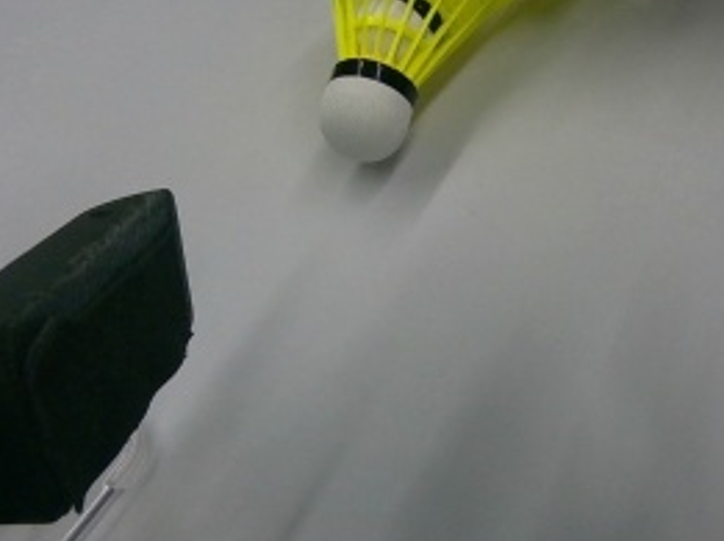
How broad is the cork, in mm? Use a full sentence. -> The physical width of the cork comes out to 28 mm.
